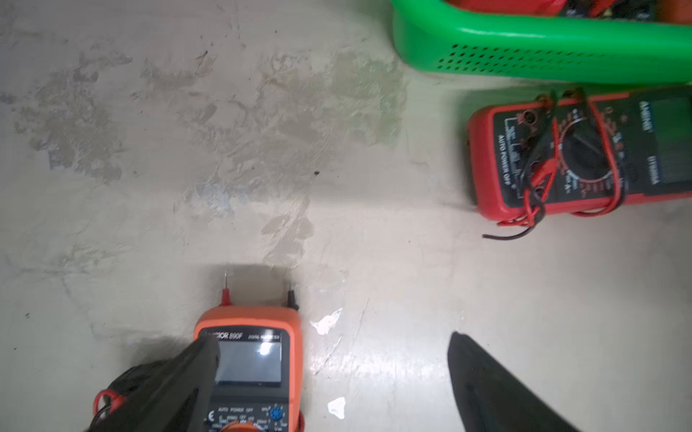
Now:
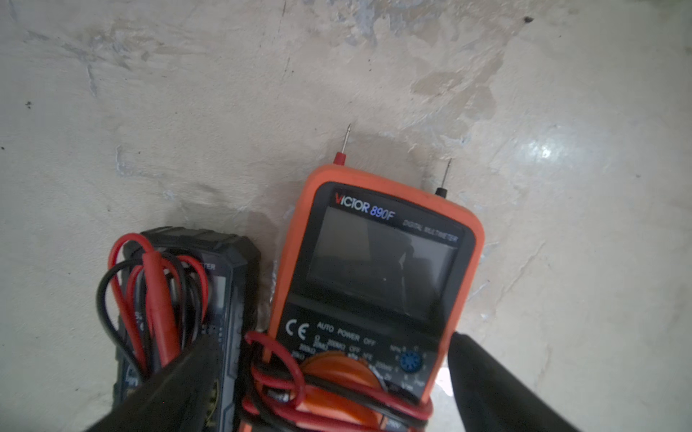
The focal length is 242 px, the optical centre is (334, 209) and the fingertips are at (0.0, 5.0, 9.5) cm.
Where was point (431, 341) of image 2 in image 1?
[283, 398]
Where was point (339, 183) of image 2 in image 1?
[209, 327]
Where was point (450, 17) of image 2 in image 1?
[272, 184]
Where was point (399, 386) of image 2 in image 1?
[274, 430]
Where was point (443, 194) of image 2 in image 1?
[292, 294]
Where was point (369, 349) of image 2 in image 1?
[250, 414]
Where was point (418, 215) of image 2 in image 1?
[255, 330]
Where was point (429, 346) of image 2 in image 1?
[283, 401]
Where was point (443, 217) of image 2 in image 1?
[268, 327]
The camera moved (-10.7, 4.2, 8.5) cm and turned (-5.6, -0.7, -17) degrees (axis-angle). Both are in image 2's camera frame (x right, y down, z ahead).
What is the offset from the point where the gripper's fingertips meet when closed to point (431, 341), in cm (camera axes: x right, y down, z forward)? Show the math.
Match in image 1: (283, 398)
Lens distortion: small
With the camera's turn undone = (283, 398) rotated by (5.6, 0.7, 17) degrees = (243, 342)
Parallax in x = 243 - 431 = -188 px
Pixels from centre = 243 - 334 = -91 px
Depth = (focal length · move right - pixels from centre · move ahead) / parallax = (242 · (-10.7) - (-91) · 8.5) / (-188) = (-2589.4 - (-773.5)) / (-188) = -1815.9 / (-188) = 9.7 cm
Right of the camera ≈ 3.9 cm
Down from the camera ≈ 4.9 cm
From the fingertips = (right, down, depth) - fingertips = (3.9, 4.9, 9.7) - (0.0, 5.0, 9.5) = (3.9, -0.1, 0.2) cm
Would closing now pinch that exact spot? maybe
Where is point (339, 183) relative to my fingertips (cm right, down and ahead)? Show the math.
Match in image 1: (209, 327)
Lens distortion: small
With the camera's turn undone = (209, 327) rotated by (5.6, 0.7, 17) degrees = (192, 260)
Parallax in x = 192 - 339 = -147 px
Pixels from centre = 192 - 334 = -142 px
Depth = (focal length · move right - pixels from centre · move ahead) / parallax = (242 · (-10.7) - (-142) · 8.5) / (-147) = (-2589.4 - (-1207)) / (-147) = -1382.4 / (-147) = 9.4 cm
Right of the camera = (x - centre x) · depth / focal length = (339 - 334) · 9.4 / 242 = 0.2 cm
Down from the camera = (y - centre y) · depth / focal length = (183 - 209) · 9.4 / 242 = -1.0 cm
From the fingertips = (right, down, depth) - fingertips = (0.2, -1.0, 9.4) - (0.0, 5.0, 9.5) = (0.2, -6.0, -0.1) cm
Would closing now pinch that exact spot? no
